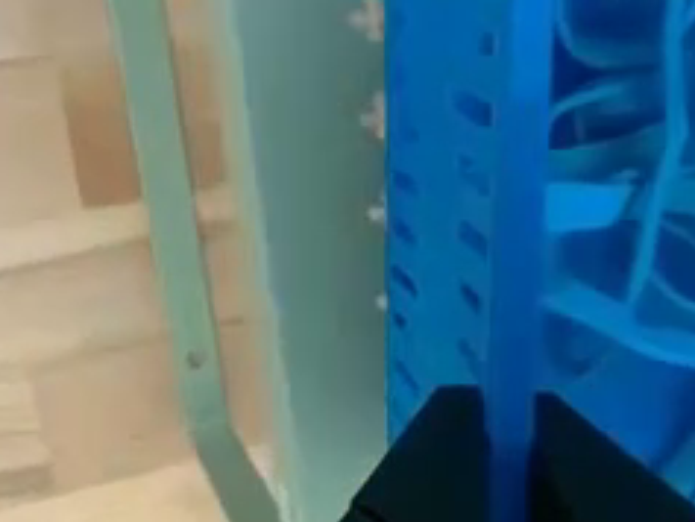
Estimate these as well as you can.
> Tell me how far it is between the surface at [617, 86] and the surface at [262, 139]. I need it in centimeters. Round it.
~6 cm
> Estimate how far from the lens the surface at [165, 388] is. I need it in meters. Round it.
Roughly 0.33 m.
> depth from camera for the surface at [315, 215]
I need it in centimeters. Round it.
18 cm or so.
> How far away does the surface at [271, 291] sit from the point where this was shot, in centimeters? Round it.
Close to 18 cm.
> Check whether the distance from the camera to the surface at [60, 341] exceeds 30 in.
No.
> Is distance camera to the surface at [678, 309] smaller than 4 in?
No.
